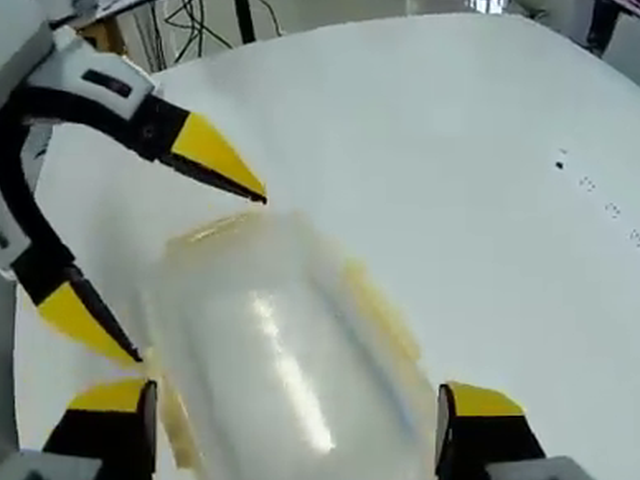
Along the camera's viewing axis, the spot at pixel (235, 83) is four hundred fifty-one millimetres out.
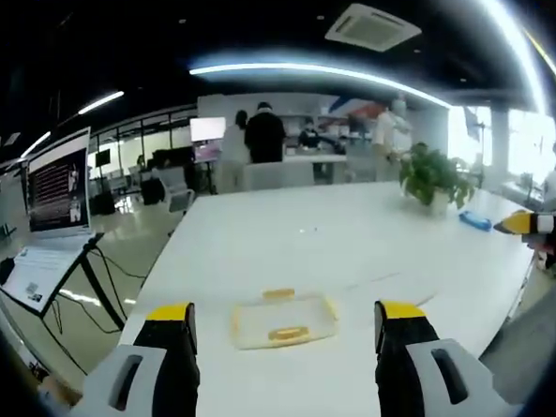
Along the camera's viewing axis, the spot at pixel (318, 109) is three thousand nine hundred fifty-nine millimetres out.
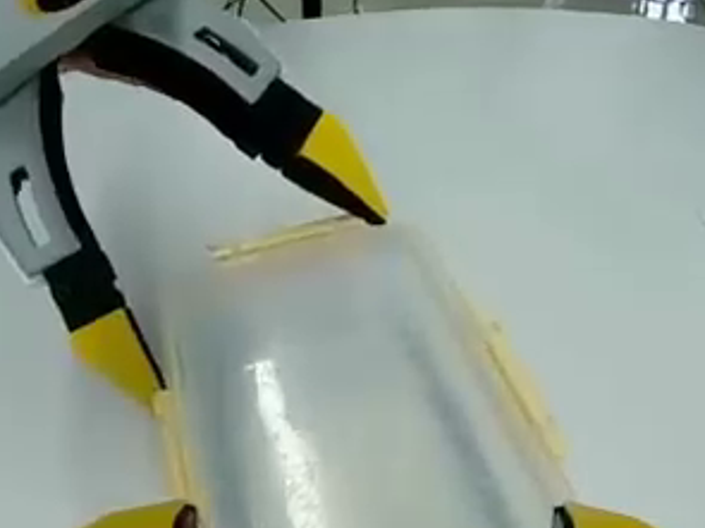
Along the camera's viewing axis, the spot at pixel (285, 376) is two hundred thirty-six millimetres out.
